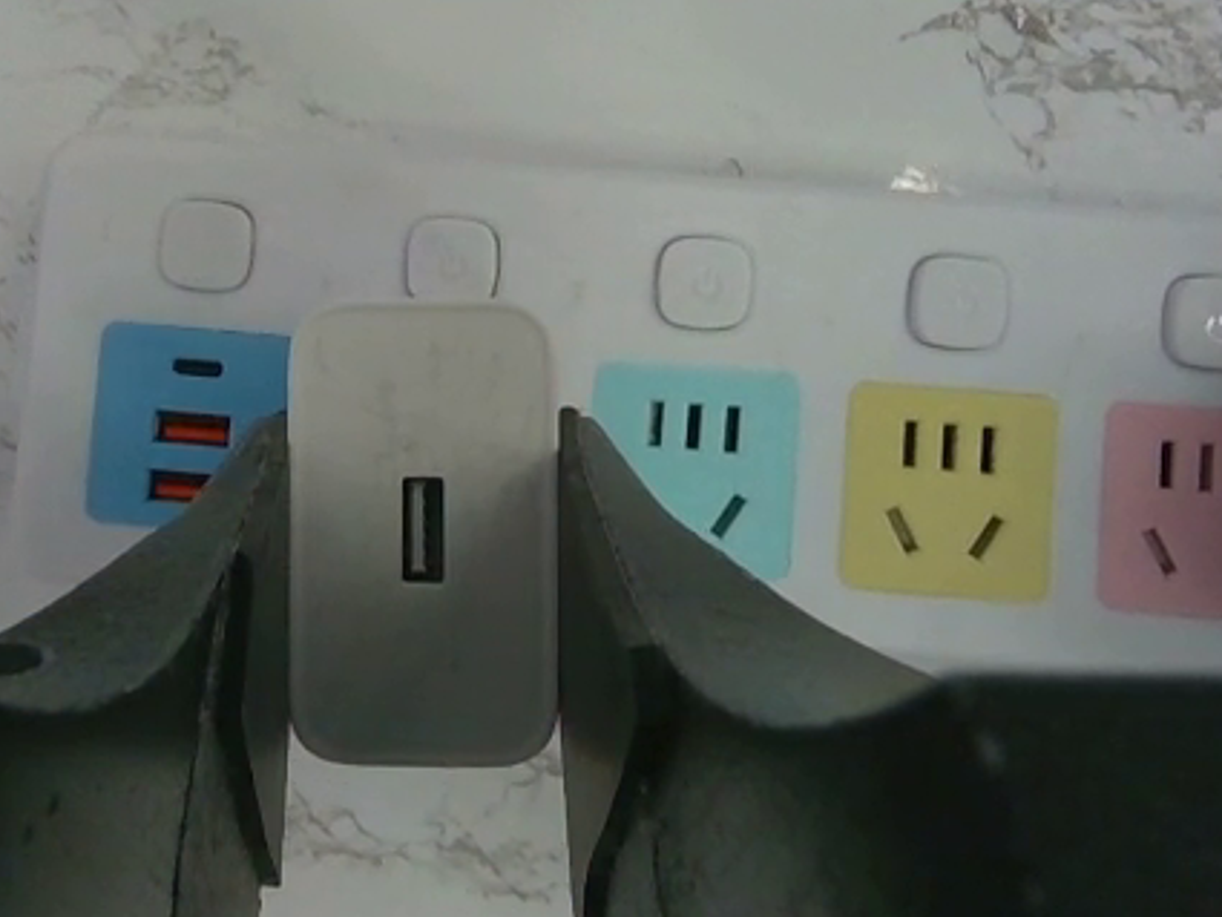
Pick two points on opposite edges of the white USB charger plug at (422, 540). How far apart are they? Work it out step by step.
Actual size ≈ 5.2 cm
Opposite edges: (422, 306), (422, 766)
Apparent size = 766 − 306 = 460 px
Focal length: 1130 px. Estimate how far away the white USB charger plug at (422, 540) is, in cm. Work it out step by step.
Distance from the camera = focal length × actual size ÷ apparent size = 1130 × 5.2 ÷ 460 = 12.8 cm
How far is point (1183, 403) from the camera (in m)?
0.211
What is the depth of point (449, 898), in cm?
21.3
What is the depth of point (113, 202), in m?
0.223
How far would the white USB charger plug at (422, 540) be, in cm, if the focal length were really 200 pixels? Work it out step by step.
Distance from the camera = focal length × actual size ÷ apparent size = 200 × 5.2 ÷ 460 = 2.3 cm
